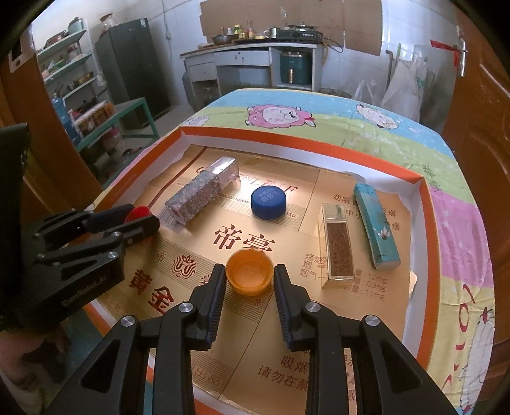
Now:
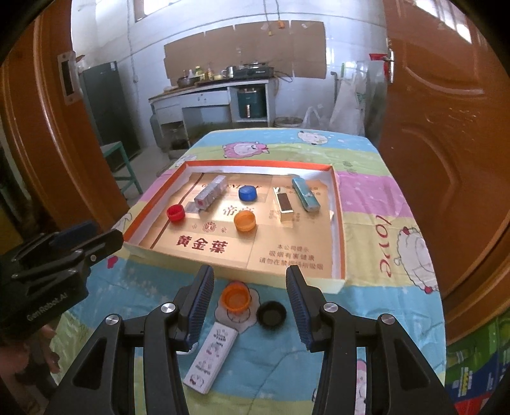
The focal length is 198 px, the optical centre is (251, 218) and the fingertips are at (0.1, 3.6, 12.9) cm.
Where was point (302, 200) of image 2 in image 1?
[370, 240]
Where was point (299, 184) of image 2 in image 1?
[367, 200]
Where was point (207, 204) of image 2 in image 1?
[189, 214]
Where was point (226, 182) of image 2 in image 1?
[235, 170]
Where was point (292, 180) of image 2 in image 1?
[355, 188]
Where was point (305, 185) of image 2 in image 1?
[376, 205]
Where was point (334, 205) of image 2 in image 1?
[422, 260]
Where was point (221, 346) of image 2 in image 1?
out of view
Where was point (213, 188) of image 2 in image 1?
[205, 182]
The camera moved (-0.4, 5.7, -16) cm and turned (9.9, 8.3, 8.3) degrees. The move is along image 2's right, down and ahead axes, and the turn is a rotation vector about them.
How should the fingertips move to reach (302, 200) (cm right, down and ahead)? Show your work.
Match in image 1: (370, 240)
Lens distortion: noticeable, but triangulation still works here
Without the rotation = (370, 240) rotated by (-9.9, -8.3, -8.3) degrees = (341, 258)
Shift in y = 258 - 200 = 58 px
Pixels from centre = 258 - 218 = 40 px
Depth = (focal length × move down - pixels from centre × move ahead) / shift = (198 × 5.7 - 40 × (-16)) / 58 = (1128.6 - (-640)) / 58 = 1768.6 / 58 = 30.5 cm
Right of the camera ≈ 8.1 cm
Down from the camera ≈ -2.9 cm
From the fingertips = (right, down, depth) - fingertips = (8.1, -2.9, 30.5) - (0.1, 3.6, 12.9) = (8.0, -6.5, 17.6) cm
Is that point where the fingertips would close? no
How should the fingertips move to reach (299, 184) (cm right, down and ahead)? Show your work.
Match in image 1: (367, 200)
Lens distortion: noticeable, but triangulation still works here
Without the rotation = (367, 200) rotated by (-9.9, -8.3, -8.3) degrees = (330, 221)
Shift in y = 221 - 184 = 37 px
Pixels from centre = 221 - 218 = 3 px
Depth = (focal length × move down - pixels from centre × move ahead) / shift = (198 × 5.7 - 3 × (-16)) / 37 = (1128.6 - (-48)) / 37 = 1176.6 / 37 = 31.8 cm
Right of the camera ≈ 8.1 cm
Down from the camera ≈ -5.7 cm
From the fingertips = (right, down, depth) - fingertips = (8.1, -5.7, 31.8) - (0.1, 3.6, 12.9) = (8.0, -9.3, 18.9) cm
Is that point where the fingertips would close? no
